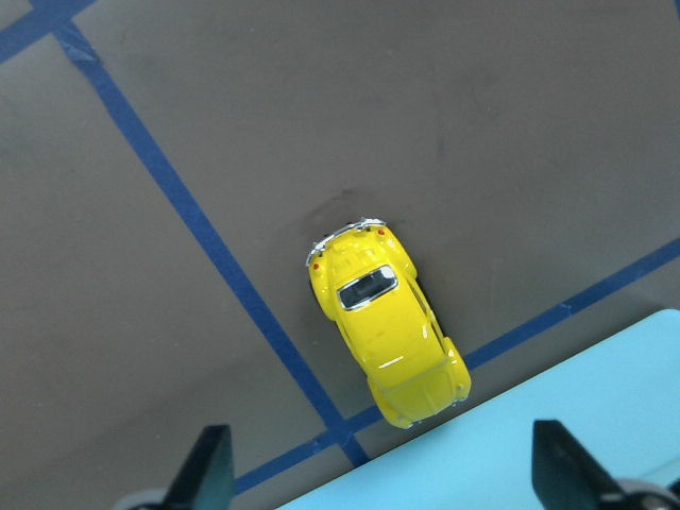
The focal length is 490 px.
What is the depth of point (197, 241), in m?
0.229
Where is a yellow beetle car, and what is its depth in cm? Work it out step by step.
Pixel: (362, 271)
Edge pixels: (338, 229), (434, 414)
Size in the image = √((434 − 338)² + (414 − 229)²) = 208 px
Real size ≈ 9.5 cm
Distance from the camera = focal length × real size / size in the image = 490 × 9.5 / 208 = 22.4 cm
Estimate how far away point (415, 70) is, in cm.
21.4
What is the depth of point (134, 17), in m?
0.200
